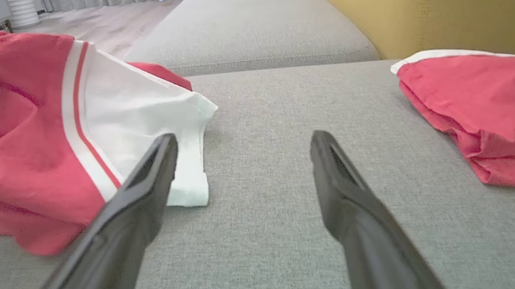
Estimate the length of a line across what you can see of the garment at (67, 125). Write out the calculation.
True size ≈ 15.5 cm
Endpoints: (42, 253), (84, 41)
Size in pixels = sqrt((84 - 42)^2 + (253 - 41)^2) = 216 px
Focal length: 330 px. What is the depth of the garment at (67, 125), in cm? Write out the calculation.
Depth = focal length * true size / size in pixels = 330 * 15.5 / 216 = 23.7 cm
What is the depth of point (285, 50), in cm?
66.4
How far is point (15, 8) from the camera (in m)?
2.931
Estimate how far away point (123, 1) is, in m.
3.669
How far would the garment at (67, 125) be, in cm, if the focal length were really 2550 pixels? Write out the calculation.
Depth = focal length * true size / size in pixels = 2550 * 15.5 / 216 = 183.0 cm
